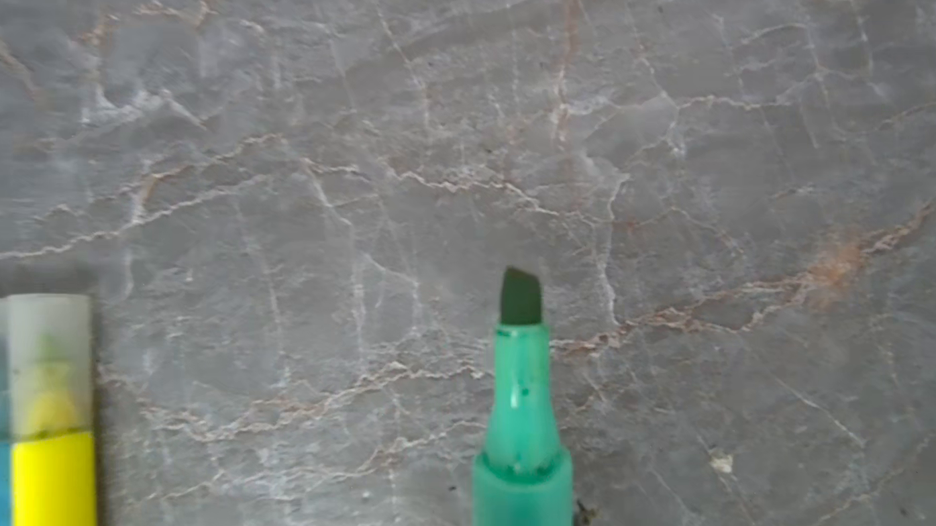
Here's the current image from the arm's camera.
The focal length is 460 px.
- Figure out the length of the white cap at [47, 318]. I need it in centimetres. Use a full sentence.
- In real life, the white cap at [47, 318] is about 3.5 cm long.
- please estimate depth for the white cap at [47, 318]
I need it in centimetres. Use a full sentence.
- The white cap at [47, 318] is at a depth of 12.1 cm.
